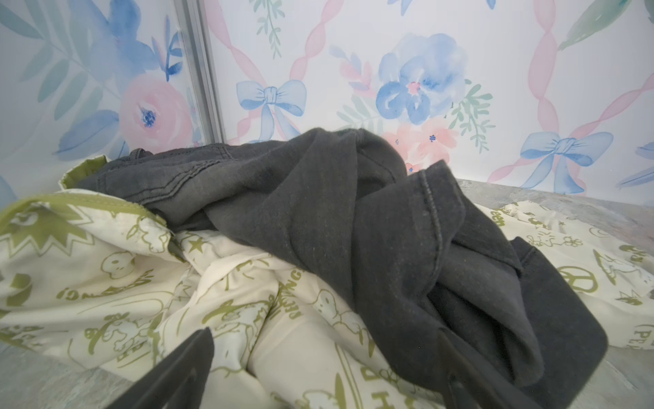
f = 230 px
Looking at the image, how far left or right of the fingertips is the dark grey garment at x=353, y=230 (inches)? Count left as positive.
-0.8

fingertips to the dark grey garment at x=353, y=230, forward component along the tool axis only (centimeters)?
5.0

